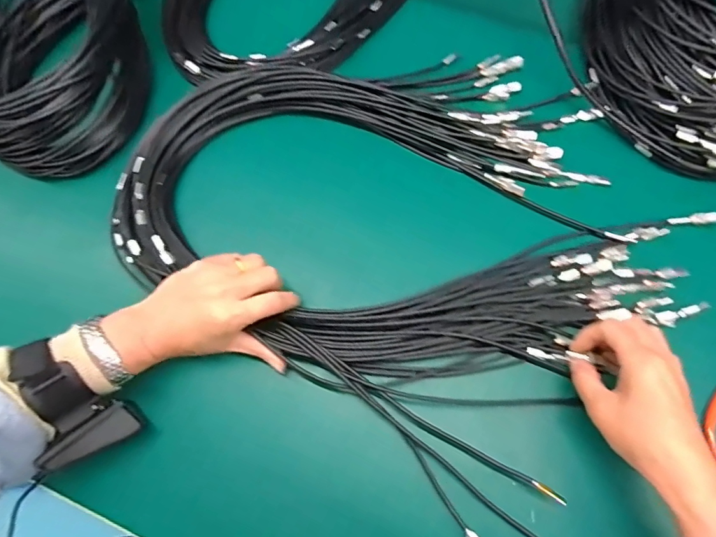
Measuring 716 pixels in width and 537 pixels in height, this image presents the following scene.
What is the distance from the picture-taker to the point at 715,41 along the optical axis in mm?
372

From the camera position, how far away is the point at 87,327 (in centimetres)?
34.5

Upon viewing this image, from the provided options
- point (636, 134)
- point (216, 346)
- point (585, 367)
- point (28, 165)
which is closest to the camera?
point (585, 367)

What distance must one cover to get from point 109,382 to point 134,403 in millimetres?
31

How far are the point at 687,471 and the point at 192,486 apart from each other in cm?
38.8

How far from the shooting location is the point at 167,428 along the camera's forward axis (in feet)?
1.24

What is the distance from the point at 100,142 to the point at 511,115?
1.403 feet

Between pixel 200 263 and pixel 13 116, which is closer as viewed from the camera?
pixel 200 263

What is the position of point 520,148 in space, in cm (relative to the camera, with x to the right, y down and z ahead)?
(16.3, -11.9, 42.1)

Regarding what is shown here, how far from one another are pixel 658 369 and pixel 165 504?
16.32 inches

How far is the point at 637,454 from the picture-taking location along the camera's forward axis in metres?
0.27

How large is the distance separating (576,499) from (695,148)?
0.34 meters

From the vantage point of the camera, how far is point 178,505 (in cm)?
37.9

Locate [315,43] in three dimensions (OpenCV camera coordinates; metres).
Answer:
(-0.046, -0.247, 0.486)

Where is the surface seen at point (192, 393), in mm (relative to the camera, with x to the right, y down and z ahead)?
(-146, 112, 382)

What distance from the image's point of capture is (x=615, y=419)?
282mm

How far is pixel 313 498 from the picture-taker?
0.40m

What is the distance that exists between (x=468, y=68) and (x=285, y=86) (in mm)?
202

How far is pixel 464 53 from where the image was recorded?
1.604 ft

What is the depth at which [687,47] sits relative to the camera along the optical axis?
1.258 feet

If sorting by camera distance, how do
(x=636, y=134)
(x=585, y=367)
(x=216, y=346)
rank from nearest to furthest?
1. (x=585, y=367)
2. (x=216, y=346)
3. (x=636, y=134)

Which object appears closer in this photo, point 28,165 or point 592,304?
point 592,304

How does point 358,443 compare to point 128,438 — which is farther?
point 358,443
